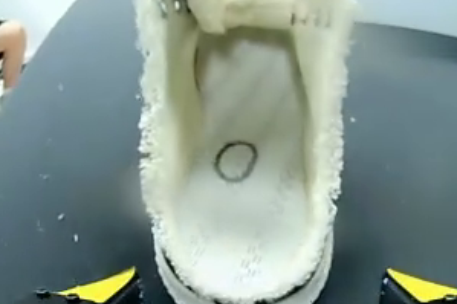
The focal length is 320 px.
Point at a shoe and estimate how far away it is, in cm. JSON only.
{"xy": [251, 156], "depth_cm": 17.8}
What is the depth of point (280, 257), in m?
0.136
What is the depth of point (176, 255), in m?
0.097
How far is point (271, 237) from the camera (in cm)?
14.3
